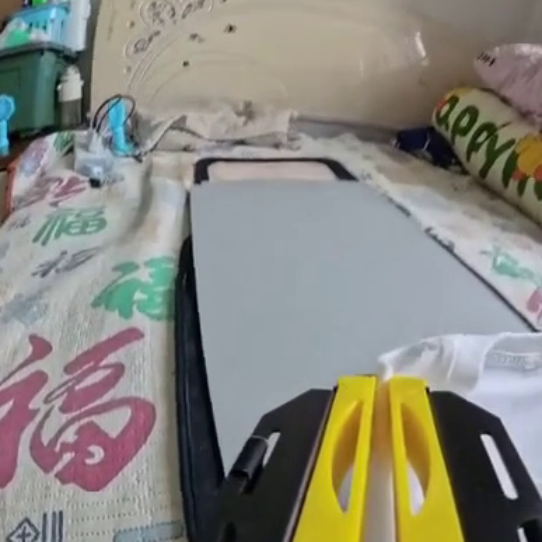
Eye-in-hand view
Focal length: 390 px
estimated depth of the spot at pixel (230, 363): 48.3cm
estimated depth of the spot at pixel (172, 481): 35.7cm
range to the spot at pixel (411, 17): 182.0cm
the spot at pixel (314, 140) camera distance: 171.0cm
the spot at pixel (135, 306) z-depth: 61.6cm
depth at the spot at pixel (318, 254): 75.6cm
